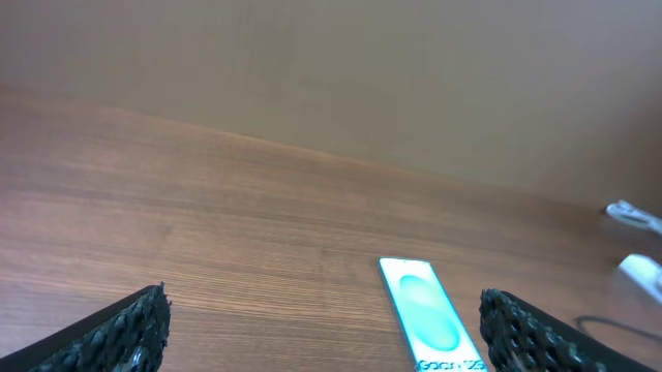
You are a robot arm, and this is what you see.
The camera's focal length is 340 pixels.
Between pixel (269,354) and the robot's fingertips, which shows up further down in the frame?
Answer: Pixel (269,354) is further down in the frame.
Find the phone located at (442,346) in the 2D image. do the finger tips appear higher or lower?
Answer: The finger tips are higher in the 2D image.
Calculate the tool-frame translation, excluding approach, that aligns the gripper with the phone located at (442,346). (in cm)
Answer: Aligning the claw with the phone located at (442,346) in the gripper's frame takes 10 cm right and 20 cm down.
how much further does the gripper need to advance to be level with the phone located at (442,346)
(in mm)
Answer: Along the tool axis, the phone located at (442,346) sits beyond the tool tip by 142 mm.
